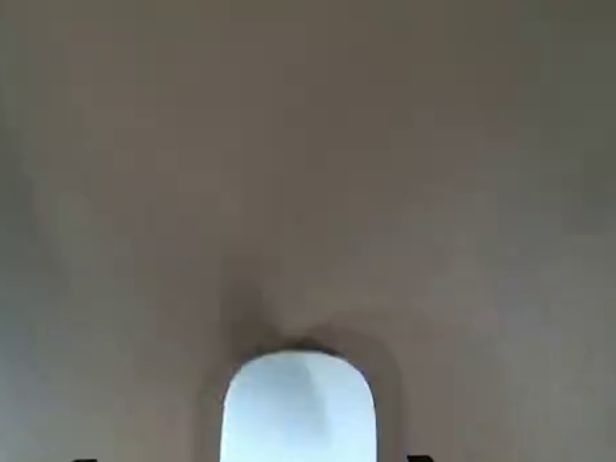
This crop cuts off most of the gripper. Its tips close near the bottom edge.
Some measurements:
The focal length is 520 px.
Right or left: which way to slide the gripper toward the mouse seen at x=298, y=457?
Right!
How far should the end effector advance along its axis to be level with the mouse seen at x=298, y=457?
Something like 3.1 cm.
